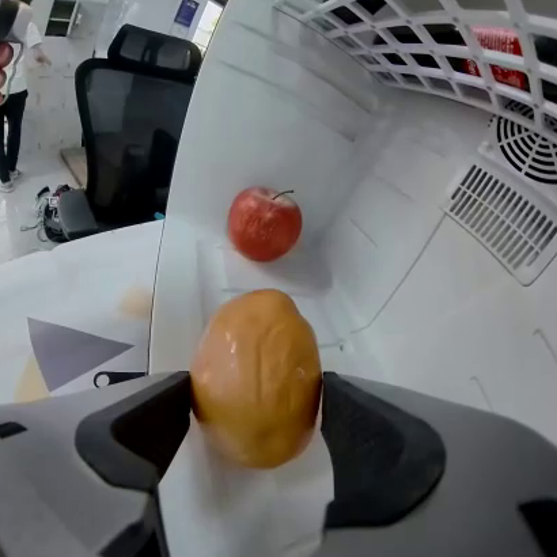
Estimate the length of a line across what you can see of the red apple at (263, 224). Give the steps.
Actual size ~ 7.8 cm
Edges: (227, 219), (301, 231)
Size in the image = sqrt((301 - 227)**2 + (231 - 219)**2) = 75 px
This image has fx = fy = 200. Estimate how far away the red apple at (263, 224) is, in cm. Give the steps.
Depth = focal length * actual size / size in the image = 200 * 7.8 / 75 = 20.8 cm
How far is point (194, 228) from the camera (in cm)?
23.9
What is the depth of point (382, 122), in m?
0.184
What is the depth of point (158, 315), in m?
0.150
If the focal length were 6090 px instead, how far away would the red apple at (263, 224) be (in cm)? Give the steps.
Depth = focal length * actual size / size in the image = 6090 * 7.8 / 75 = 633.4 cm
